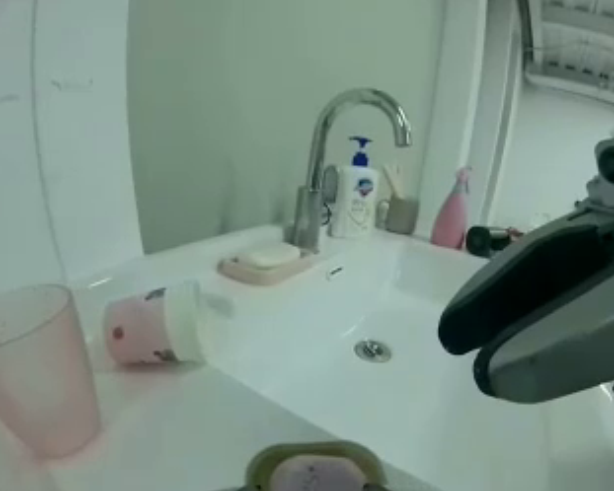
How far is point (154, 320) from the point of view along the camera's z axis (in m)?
0.214

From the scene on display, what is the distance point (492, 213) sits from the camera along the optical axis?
310.7 cm

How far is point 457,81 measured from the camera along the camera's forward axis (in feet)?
4.869

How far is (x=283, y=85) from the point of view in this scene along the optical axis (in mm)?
693

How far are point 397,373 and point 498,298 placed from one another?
1.206ft

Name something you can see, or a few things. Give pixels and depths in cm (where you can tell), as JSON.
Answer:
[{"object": "handwash bottle", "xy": [362, 190], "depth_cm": 61.5}, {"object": "faucet", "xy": [318, 166], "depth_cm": 49.5}, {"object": "pink dish", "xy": [265, 261], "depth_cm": 39.3}, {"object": "white counter", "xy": [176, 428], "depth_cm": 17.1}, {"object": "pink cup", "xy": [30, 365]}, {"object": "beige soap dish", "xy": [271, 462], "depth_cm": 12.7}]

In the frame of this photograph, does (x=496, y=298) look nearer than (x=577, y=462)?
Yes

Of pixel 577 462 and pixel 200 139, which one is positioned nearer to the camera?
pixel 577 462

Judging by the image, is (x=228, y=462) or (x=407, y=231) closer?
(x=228, y=462)

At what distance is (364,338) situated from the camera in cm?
53.5

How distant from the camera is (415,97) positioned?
4.384 feet

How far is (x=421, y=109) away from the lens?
4.667ft

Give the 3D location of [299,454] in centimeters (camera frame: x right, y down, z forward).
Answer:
(-0.5, 10.8, 13.0)

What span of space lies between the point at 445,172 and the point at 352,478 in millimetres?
1739

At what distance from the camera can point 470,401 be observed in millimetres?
372

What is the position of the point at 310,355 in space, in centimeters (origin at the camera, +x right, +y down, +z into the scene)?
(0.6, 17.4, 45.1)

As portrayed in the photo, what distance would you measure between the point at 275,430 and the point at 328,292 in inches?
13.00

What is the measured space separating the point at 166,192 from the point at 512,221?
15.180 feet
